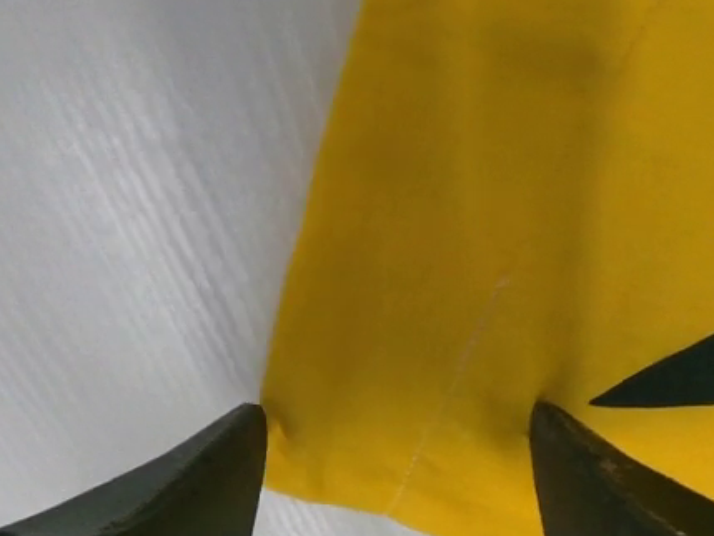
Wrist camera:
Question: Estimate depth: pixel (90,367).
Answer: 5.9 inches

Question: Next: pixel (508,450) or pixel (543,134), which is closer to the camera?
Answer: Pixel (543,134)

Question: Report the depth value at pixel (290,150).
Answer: 4.6 inches

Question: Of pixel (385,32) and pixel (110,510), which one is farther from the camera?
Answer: Pixel (385,32)

